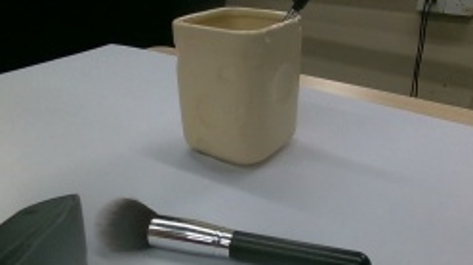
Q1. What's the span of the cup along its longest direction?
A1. It comes to about 13.7 cm.

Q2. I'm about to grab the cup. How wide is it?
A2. Maybe 9.8 cm.

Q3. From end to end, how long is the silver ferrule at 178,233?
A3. Somewhere around 4.9 cm.

